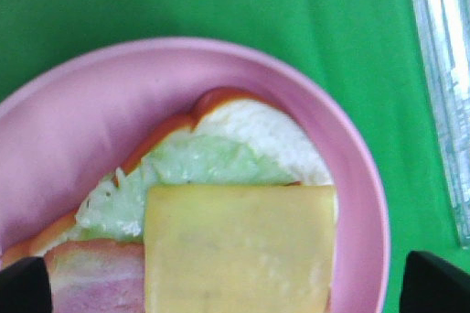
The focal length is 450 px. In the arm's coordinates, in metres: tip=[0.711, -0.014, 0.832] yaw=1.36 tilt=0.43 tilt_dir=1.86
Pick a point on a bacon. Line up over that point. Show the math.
Bacon: pixel (96, 275)
Going straight down, the gripper lands at: (163, 221)
Offset right in the image ≈ -0.025 m
Offset up in the image ≈ -0.020 m
Image right, in the arm's axes = (cos(yaw), sin(yaw)) = (cos(1.36), sin(1.36)) = (0.209, 0.978)
Image up, in the arm's axes = (-sin(yaw), cos(yaw)) = (-0.978, 0.209)
Move = offset right * image right + offset up * image up = -0.025 * (0.209, 0.978) + (-0.020) * (-0.978, 0.209) = (0.014, -0.029) m
Target = tip + move = (0.711, -0.014) + (0.014, -0.029) = (0.725, -0.043) m
Distance to move = sqrt(0.014^2 + (-0.029)^2) = 0.032 m
Already lined up (within 0.02 m)? 0.032 >= 0.02, so no
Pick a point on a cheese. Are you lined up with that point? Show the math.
Cheese: pixel (240, 255)
Going straight down, the gripper lands at: (163, 221)
Offset right in the image ≈ 0.035 m
Offset up in the image ≈ -0.018 m
Image right, in the arm's axes = (cos(yaw), sin(yaw)) = (cos(1.36), sin(1.36)) = (0.209, 0.978)
Image up, in the arm's axes = (-sin(yaw), cos(yaw)) = (-0.978, 0.209)
Move = offset right * image right + offset up * image up = 0.035 * (0.209, 0.978) + (-0.018) * (-0.978, 0.209) = (0.025, 0.030) m
Target = tip + move = (0.711, -0.014) + (0.025, 0.030) = (0.736, 0.016) m
Distance to move = sqrt(0.025^2 + 0.030^2) = 0.039 m
Lined up (within 0.02 m)? 0.039 >= 0.02, so no
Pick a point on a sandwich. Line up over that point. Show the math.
Sandwich: pixel (237, 145)
Going straight down, the gripper lands at: (163, 221)
Offset right in the image ≈ 0.034 m
Offset up in the image ≈ 0.029 m
Image right, in the arm's axes = (cos(yaw), sin(yaw)) = (cos(1.36), sin(1.36)) = (0.209, 0.978)
Image up, in the arm's axes = (-sin(yaw), cos(yaw)) = (-0.978, 0.209)
Move = offset right * image right + offset up * image up = 0.034 * (0.209, 0.978) + 0.029 * (-0.978, 0.209) = (-0.021, 0.039) m
Target = tip + move = (0.711, -0.014) + (-0.021, 0.039) = (0.690, 0.025) m
Distance to move = sqrt((-0.021)^2 + 0.039^2) = 0.044 m
Already lined up (within 0.02 m)? 0.044 >= 0.02, so no
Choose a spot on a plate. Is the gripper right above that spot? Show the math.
Plate: pixel (33, 157)
Going straight down, the gripper lands at: (163, 221)
Offset right in the image ≈ -0.046 m
Offset up in the image ≈ 0.024 m
Image right, in the arm's axes = (cos(yaw), sin(yaw)) = (cos(1.36), sin(1.36)) = (0.209, 0.978)
Image up, in the arm's axes = (-sin(yaw), cos(yaw)) = (-0.978, 0.209)
Move = offset right * image right + offset up * image up = -0.046 * (0.209, 0.978) + 0.024 * (-0.978, 0.209) = (-0.033, -0.040) m
Target = tip + move = (0.711, -0.014) + (-0.033, -0.040) = (0.678, -0.054) m
Distance to move = sqrt((-0.033)^2 + (-0.040)^2) = 0.052 m
Lined up (within 0.02 m)? 0.052 >= 0.02, so no
